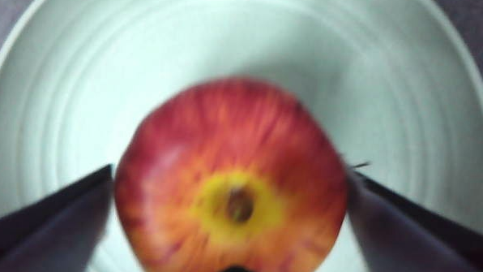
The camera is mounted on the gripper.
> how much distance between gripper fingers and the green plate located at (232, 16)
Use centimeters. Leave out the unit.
7.1
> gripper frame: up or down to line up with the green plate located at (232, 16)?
up
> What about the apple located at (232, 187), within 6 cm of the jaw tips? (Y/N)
Y
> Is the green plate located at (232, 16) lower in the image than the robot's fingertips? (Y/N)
N
